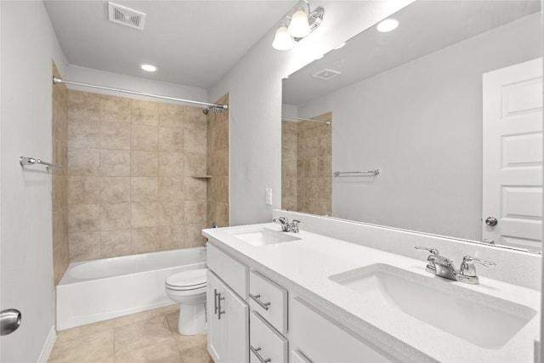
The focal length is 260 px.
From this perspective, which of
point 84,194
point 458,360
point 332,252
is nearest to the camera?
point 458,360

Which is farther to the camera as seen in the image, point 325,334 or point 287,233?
point 287,233

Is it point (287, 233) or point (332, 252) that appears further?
point (287, 233)

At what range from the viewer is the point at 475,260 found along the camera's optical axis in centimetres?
79

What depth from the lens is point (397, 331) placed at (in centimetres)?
54

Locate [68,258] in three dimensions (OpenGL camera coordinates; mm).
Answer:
(-2113, -803, -2709)

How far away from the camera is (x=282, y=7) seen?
1.80m

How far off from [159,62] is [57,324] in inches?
99.0

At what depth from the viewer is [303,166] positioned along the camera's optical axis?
5.91 feet

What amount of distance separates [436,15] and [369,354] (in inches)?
48.0

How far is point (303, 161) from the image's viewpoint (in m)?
1.79

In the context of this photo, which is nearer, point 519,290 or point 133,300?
point 519,290

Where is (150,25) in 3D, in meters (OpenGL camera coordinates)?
(-0.95, 1.22, -2.04)

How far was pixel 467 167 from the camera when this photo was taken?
0.93 meters

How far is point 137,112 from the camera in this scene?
122 inches

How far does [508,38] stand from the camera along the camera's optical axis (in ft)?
2.73

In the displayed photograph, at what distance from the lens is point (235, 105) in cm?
264

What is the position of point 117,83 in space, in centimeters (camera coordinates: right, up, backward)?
(-176, 112, -298)

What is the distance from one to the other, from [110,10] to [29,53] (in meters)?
0.63

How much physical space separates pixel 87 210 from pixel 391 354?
10.6 ft

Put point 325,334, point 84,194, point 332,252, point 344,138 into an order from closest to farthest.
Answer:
point 325,334
point 332,252
point 344,138
point 84,194

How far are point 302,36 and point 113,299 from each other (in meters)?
2.64

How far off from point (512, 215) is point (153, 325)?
2512 millimetres
